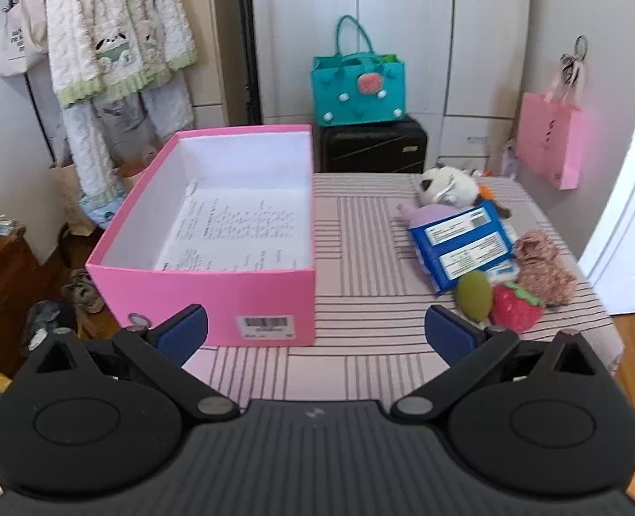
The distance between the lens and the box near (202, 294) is 26.8 cm.
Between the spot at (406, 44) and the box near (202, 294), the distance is 114.5 cm.
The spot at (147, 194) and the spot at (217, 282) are 19.7 cm apart.
